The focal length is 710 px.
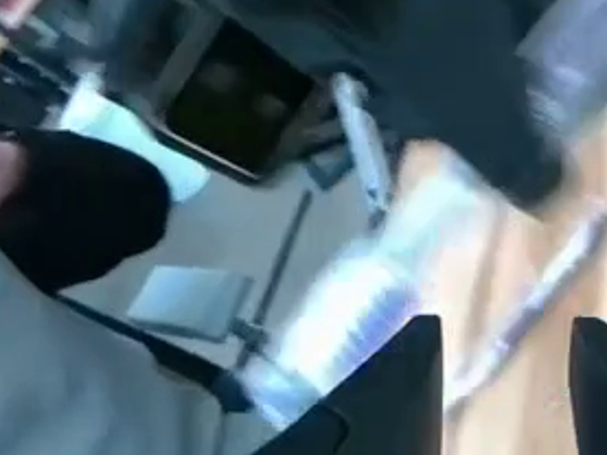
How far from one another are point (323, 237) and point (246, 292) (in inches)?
56.44

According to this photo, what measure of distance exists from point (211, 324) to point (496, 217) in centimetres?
46.1

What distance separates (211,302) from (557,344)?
0.569 meters

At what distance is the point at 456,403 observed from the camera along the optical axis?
18.34 inches

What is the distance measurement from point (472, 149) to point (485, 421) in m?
0.351

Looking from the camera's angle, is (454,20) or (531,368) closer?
(454,20)

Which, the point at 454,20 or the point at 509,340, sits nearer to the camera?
the point at 454,20

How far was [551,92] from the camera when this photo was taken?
136 mm

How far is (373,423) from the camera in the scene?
7.1 centimetres

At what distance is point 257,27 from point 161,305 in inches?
35.73

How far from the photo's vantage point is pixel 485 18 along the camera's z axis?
0.128 metres

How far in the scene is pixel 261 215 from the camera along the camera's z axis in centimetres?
276.5

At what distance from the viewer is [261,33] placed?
0.539 feet

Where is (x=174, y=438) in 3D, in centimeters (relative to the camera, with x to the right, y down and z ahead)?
(-15.6, 26.4, 93.3)

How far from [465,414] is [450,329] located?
0.233ft

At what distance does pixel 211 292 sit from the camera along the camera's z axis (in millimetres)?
945

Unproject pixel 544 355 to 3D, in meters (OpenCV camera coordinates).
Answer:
(0.152, 0.082, 0.432)

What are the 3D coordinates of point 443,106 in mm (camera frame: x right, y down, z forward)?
(27, -23, 133)

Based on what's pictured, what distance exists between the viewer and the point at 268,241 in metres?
2.620

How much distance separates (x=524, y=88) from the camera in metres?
0.124
